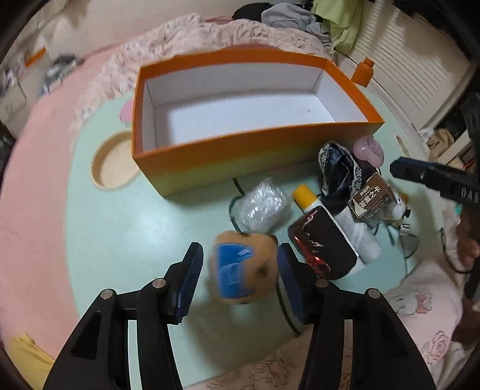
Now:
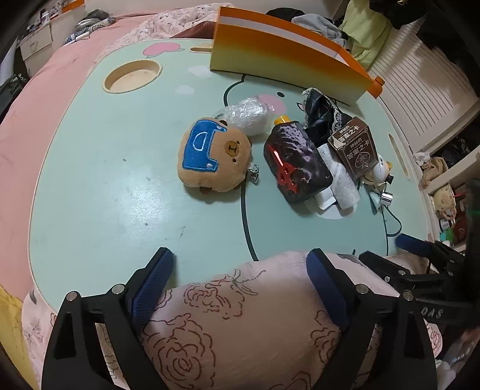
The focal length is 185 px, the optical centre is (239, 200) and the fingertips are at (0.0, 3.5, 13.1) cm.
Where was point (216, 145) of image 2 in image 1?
[250, 274]
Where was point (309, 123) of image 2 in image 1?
[329, 189]
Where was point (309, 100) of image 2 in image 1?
[328, 162]
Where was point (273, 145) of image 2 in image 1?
[299, 238]
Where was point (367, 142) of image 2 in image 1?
[387, 198]
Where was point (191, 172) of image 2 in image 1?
[232, 299]
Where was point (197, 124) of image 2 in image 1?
[221, 251]
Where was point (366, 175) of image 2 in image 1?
[384, 214]
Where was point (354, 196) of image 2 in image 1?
[376, 251]
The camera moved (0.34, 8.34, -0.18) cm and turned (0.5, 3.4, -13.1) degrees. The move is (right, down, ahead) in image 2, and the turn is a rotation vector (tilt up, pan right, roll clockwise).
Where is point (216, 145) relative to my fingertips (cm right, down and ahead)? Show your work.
In image 1: (250, 274)
Lens distortion: small
With the camera's turn undone = (250, 274) rotated by (-0.5, -3.4, 13.1) degrees = (222, 275)
Parallax in y = 275 − 145 = 130 px
Pixels from centre = 275 − 200 = 75 px
Depth = (focal length × move down − pixels from centre × move ahead) / parallax = (185 × 8.34 − 75 × (-0.18)) / 130 = (1542.9 − (-13.5)) / 130 = 1556.4 / 130 = 12.0 cm
Right of the camera ≈ -1.5 cm
Down from the camera ≈ -3.7 cm
Offset = (right, down, depth) − fingertips = (-1.5, -3.7, 12.0) − (0.0, 3.5, 13.1) = (-1.5, -7.2, -1.1) cm
Between the fingers? no
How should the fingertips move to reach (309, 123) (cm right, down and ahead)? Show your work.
In image 1: (329, 189)
Lens distortion: too large to triangulate
Depth ≈ 15.3 cm
Right of the camera ≈ 6.5 cm
Down from the camera ≈ -7.2 cm
Offset = (right, down, depth) − fingertips = (6.5, -7.2, 15.3) − (0.0, 3.5, 13.1) = (6.5, -10.7, 2.2) cm
Between the fingers? no
